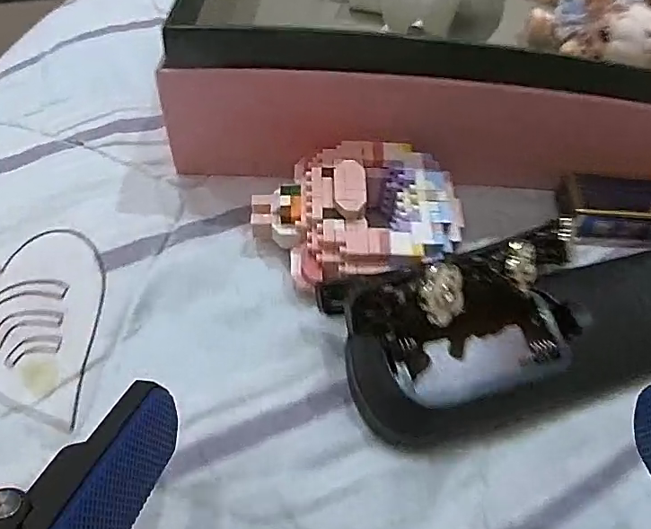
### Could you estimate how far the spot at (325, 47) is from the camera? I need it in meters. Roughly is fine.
About 0.15m

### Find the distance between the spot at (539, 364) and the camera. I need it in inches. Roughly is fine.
About 6in

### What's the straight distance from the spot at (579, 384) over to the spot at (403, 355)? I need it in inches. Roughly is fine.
About 2in

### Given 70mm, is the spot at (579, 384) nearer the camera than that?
No

